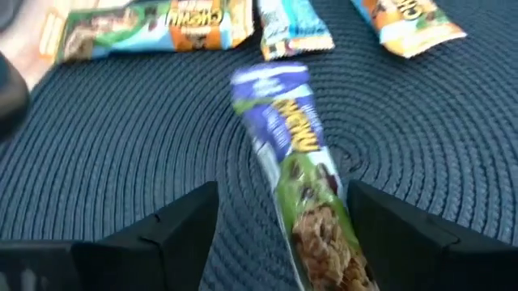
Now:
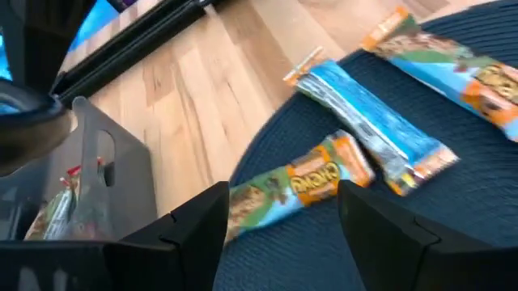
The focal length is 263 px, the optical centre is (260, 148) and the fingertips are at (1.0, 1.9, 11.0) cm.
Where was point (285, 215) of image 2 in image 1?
[150, 47]
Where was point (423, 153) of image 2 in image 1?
[306, 31]
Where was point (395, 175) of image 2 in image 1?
[270, 38]
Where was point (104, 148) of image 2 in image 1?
out of view
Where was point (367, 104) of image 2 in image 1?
out of view
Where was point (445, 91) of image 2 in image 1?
out of view
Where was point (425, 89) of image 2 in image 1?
out of view
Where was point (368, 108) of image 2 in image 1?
out of view
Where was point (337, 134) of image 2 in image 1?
out of view
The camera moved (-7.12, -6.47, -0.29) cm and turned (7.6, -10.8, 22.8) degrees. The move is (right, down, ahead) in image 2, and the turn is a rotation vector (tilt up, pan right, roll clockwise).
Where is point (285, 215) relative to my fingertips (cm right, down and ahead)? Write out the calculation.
Match in image 1: (150, 47)
Lens distortion: small
Corrected for the turn = (150, 47) rotated by (-7.6, 10.8, -22.8) degrees = (185, 126)
Shift in x = 185 − 285 = -100 px
Pixels from centre = 185 − 260 = -75 px
Depth = (focal length × move right − pixels from centre × move ahead) / shift = (263 × (-7.12) − (-75) × (-0.29)) / (-100) = (-1872.56 − 21.75) / (-100) = -1894.31 / (-100) = 18.9 cm
Right of the camera = (x − centre x) × depth / focal length = (285 − 260) × 18.9 / 263 = 1.8 cm
Down from the camera = (y − centre y) × depth / focal length = (215 − 148) × 18.9 / 263 = 4.8 cm
Offset = (right, down, depth) − fingertips = (1.8, 4.8, 18.9) − (1.0, 1.9, 11.0) = (0.8, 2.9, 7.9) cm
If I closed now, would that point be between the fingertips? no
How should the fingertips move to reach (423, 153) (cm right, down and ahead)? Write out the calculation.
Match in image 1: (306, 31)
Lens distortion: small
Corrected for the turn = (306, 31) rotated by (-7.6, 10.8, -22.8) degrees = (312, 49)
Shift in x = 312 − 423 = -111 px
Pixels from centre = 312 − 260 = 52 px
Depth = (focal length × move right − pixels from centre × move ahead) / shift = (263 × (-7.12) − 52 × (-0.29)) / (-111) = (-1872.56 − (-15.08)) / (-111) = -1857.48 / (-111) = 16.7 cm
Right of the camera ≈ 10.5 cm
Down from the camera ≈ 0.4 cm
Offset = (right, down, depth) − fingertips = (10.5, 0.4, 16.7) − (1.0, 1.9, 11.0) = (9.5, -1.5, 5.7) cm
If I closed now, would that point be between the fingertips? no
